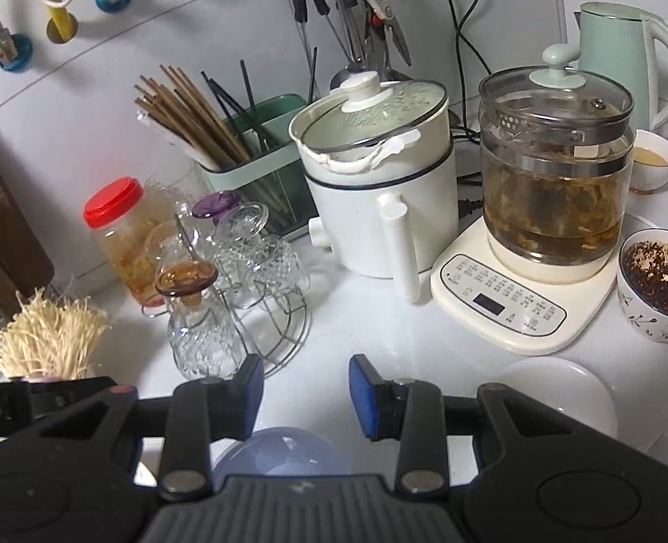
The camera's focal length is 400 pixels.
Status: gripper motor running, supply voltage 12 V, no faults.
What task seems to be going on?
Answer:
An open, empty gripper is held over a kitchen counter, perhaps about to pick up or move some of the dishes.
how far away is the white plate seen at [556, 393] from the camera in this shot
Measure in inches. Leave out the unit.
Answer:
11.5
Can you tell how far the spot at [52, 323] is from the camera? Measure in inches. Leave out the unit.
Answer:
15.7
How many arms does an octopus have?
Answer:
Eight
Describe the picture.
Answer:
A black two-jawed gripper points at a white kitchen counter crowded with a glass kettle on a cream base, a white lidded pot, glassware on a wire rack, a red-lidded jar and a holder of chopsticks.
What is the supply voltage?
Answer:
12 V
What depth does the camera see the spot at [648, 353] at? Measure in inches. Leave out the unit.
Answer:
12.1
